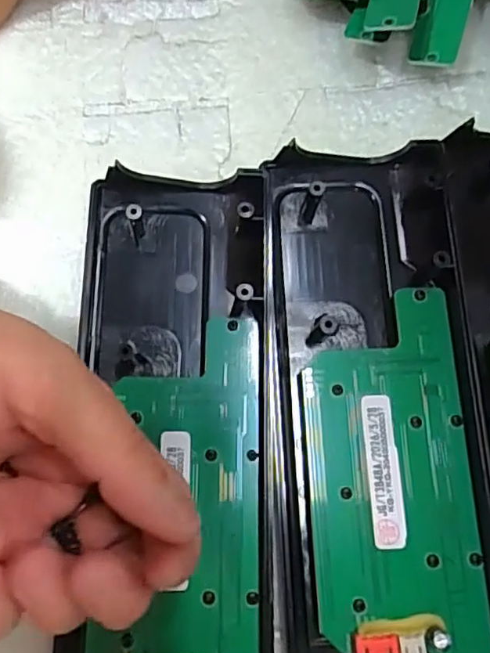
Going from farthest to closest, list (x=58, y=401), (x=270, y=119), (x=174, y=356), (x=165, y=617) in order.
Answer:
(x=270, y=119) → (x=174, y=356) → (x=165, y=617) → (x=58, y=401)

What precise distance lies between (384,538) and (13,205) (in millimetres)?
181

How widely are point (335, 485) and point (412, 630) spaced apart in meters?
0.048

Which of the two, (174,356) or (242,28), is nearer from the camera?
(174,356)

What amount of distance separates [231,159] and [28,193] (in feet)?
0.272

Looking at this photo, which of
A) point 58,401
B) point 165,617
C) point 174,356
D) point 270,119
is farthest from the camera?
point 270,119

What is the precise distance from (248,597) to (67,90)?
0.205 meters

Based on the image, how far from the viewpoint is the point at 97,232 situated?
0.222 metres

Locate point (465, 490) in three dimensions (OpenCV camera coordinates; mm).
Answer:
(74, 55, 207)

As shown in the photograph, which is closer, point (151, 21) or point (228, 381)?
point (228, 381)

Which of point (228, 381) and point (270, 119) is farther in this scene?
point (270, 119)

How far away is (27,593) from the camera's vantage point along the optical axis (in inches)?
5.59

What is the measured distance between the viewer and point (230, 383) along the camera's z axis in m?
0.210

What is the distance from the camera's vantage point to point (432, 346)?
8.47 inches

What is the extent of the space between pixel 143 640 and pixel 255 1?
25.4cm

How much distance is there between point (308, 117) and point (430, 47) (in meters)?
0.055

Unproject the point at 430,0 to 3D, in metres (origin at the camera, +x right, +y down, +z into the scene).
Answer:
(0.076, -0.135, 0.240)

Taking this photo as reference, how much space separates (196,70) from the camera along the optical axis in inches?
9.75

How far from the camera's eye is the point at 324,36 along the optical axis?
0.253 meters

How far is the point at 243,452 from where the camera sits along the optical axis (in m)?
0.206

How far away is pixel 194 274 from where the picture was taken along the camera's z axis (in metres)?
0.223

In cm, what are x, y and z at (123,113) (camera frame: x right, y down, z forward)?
(-5.1, -8.9, 24.0)

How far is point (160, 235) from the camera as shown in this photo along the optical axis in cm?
22.4
